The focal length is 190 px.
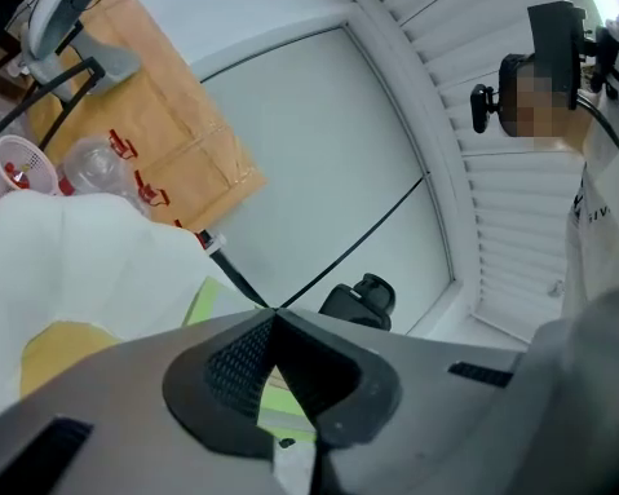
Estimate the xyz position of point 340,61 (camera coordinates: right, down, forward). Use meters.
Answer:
(0.346, -1.585, 1.244)

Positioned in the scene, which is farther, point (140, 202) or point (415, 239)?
point (415, 239)

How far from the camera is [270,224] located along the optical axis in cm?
135.2

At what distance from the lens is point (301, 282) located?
158.6 centimetres

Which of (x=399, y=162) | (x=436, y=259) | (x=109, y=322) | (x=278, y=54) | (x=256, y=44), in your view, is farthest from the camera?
(x=436, y=259)

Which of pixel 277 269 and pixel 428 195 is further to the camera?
pixel 428 195

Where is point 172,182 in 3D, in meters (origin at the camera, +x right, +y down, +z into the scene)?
(-0.698, -0.319, 0.801)

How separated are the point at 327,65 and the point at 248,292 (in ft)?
6.47

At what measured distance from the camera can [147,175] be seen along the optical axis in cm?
73.0

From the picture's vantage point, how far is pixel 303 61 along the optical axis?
44.03 inches

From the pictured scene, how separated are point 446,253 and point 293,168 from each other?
93.32 inches

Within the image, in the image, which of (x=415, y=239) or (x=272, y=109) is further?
(x=415, y=239)

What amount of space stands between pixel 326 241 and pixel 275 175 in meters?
0.66

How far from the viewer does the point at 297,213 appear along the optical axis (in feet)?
4.66

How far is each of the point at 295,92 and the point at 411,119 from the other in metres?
1.22

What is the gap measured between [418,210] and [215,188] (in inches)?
78.49

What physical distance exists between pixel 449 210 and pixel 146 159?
2829mm

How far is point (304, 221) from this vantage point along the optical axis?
1.46 m

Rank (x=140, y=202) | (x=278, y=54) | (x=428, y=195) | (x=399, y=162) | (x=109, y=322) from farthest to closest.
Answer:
(x=428, y=195), (x=399, y=162), (x=278, y=54), (x=140, y=202), (x=109, y=322)

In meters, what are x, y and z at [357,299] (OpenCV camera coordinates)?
(0.267, 0.288, 1.091)

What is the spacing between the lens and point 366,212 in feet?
5.55

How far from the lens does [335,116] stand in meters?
1.35

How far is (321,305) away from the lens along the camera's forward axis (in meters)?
1.72
